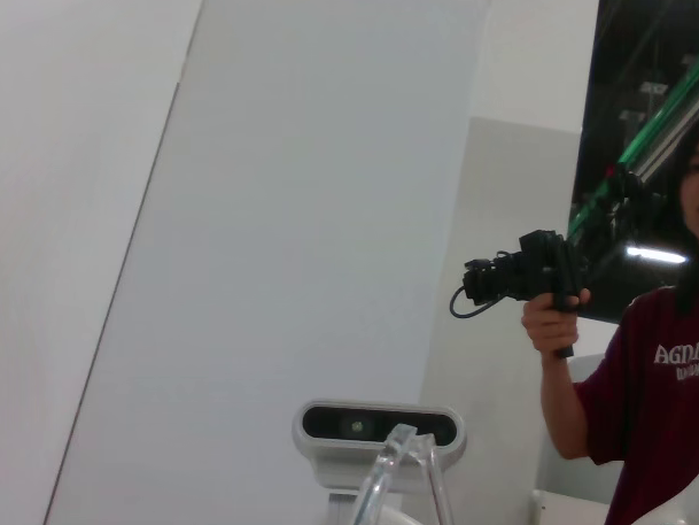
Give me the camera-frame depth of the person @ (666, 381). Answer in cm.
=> 103.4 cm
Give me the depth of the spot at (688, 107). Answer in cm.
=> 392.3 cm
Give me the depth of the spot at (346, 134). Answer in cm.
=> 95.4 cm
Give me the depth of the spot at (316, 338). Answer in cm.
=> 87.9 cm
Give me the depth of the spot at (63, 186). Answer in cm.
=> 71.8 cm
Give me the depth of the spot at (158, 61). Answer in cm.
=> 89.4 cm
